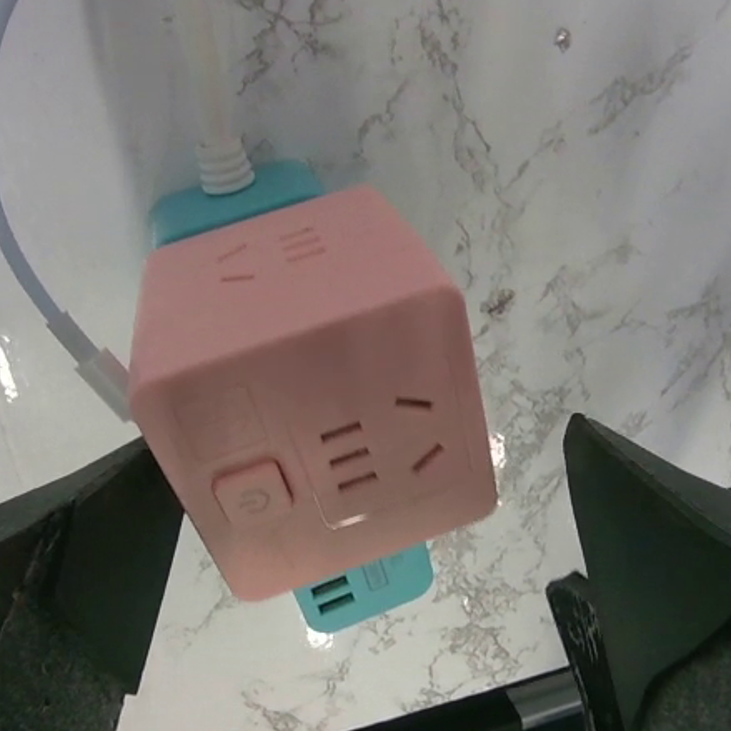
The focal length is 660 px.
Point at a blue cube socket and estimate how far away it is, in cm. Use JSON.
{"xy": [378, 586], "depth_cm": 22.9}
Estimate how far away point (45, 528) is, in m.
0.09
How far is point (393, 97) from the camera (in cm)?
18.2
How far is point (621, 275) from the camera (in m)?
0.24
